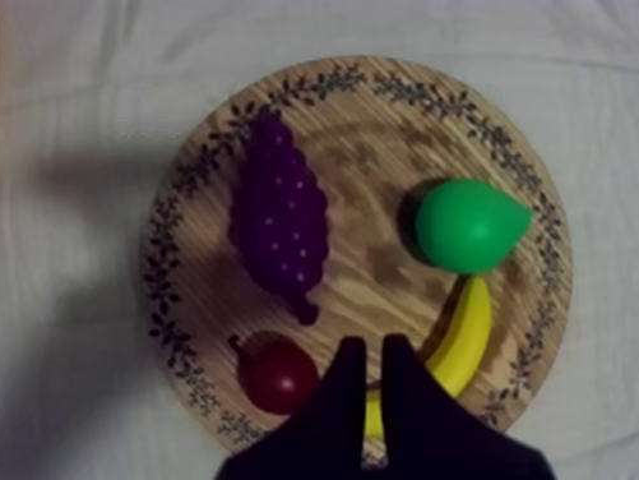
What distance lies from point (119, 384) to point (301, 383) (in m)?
0.143

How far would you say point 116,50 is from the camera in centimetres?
33.9

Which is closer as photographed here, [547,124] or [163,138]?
[163,138]

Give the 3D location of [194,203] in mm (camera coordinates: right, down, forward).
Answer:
(-87, -25, 336)

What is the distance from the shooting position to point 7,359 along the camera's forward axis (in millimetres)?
326

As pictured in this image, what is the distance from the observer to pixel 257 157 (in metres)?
0.304

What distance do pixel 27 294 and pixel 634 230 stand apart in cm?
51.6

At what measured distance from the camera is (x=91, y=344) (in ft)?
1.098

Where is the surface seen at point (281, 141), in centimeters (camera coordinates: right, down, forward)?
(-2.4, -6.2, 30.4)

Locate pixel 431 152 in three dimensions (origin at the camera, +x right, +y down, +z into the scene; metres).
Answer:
(0.084, -0.066, 0.360)

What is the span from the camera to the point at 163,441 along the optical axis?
1.111 ft

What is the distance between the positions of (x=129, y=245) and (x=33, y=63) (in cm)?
17.4

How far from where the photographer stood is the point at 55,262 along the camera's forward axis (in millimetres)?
333

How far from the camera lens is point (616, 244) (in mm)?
381

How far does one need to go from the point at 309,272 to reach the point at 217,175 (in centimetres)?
10.0

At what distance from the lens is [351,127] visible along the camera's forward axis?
0.351 m

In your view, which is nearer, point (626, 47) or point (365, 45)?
point (365, 45)

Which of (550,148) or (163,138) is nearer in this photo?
(163,138)

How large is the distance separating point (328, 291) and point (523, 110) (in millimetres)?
217

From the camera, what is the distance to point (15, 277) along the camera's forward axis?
0.329 metres

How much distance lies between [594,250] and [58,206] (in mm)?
437
